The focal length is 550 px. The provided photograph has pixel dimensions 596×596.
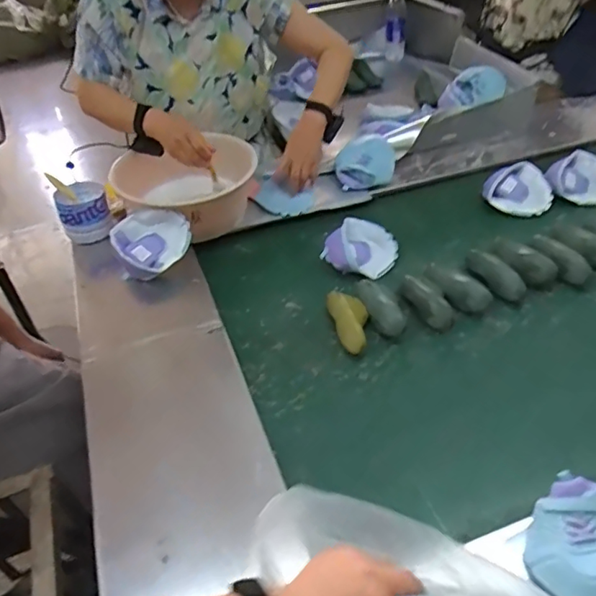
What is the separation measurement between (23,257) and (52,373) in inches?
66.23

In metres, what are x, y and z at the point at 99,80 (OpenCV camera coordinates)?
(-0.428, -0.470, 1.182)

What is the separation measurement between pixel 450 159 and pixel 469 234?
0.287 meters

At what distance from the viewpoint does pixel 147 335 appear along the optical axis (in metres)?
0.980

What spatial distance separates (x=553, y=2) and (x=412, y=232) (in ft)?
2.657

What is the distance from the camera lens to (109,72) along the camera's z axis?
1.171 meters

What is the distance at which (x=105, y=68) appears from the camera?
1.160 meters

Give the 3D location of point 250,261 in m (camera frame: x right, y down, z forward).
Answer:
(-0.099, -0.077, 1.155)

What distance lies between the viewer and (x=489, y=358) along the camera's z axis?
0.907 metres

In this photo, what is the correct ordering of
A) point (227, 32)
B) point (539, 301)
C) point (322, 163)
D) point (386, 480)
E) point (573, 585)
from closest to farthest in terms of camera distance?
point (573, 585) < point (386, 480) < point (539, 301) < point (227, 32) < point (322, 163)

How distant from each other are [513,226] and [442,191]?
0.186 metres

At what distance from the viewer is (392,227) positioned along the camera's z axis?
47.40 inches

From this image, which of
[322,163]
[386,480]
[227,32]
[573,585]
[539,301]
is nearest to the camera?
[573,585]

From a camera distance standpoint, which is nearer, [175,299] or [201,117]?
[175,299]

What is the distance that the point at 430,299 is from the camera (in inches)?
37.02

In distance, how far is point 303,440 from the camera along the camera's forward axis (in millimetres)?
802

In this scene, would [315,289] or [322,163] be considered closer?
[315,289]

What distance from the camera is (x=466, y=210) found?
1.236m

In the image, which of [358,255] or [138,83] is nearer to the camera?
[358,255]

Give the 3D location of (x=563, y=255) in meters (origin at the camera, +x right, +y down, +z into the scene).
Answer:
(0.502, -0.080, 1.034)

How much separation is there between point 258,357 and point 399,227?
0.472m

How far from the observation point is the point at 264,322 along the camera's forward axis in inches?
39.54

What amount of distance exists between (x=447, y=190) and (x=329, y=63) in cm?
39.7
